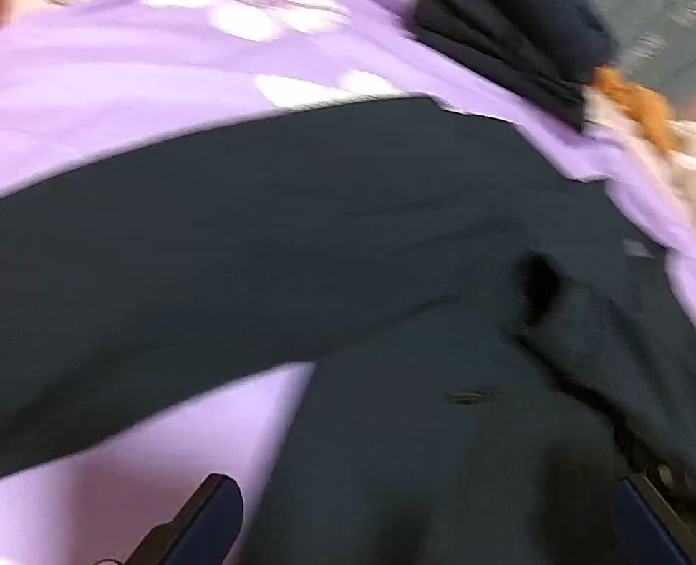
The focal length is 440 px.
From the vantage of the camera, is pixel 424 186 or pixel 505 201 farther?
pixel 505 201

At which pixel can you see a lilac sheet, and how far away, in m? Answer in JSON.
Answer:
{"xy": [95, 94], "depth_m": 0.251}

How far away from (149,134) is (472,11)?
1.597 feet

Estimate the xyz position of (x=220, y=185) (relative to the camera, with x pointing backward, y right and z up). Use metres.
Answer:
(-0.219, -0.067, 0.051)

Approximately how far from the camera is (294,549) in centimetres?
14.9

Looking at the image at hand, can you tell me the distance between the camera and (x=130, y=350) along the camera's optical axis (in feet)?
0.54

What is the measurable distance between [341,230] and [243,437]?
0.381 feet

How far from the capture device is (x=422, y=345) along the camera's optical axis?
0.24 metres

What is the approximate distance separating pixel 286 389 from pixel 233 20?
36.9 cm

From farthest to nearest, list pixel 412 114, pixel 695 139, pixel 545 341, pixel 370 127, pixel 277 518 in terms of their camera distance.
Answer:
pixel 695 139, pixel 412 114, pixel 370 127, pixel 545 341, pixel 277 518

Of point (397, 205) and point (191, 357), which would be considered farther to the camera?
point (397, 205)

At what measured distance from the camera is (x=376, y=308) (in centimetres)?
23.3

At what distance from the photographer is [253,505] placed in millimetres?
165

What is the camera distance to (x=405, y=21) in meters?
0.55

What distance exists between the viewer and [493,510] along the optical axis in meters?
0.20

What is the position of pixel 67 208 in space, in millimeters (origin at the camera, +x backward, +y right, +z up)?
(-176, -133, 40)

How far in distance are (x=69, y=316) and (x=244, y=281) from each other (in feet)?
0.27

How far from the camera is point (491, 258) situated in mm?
297
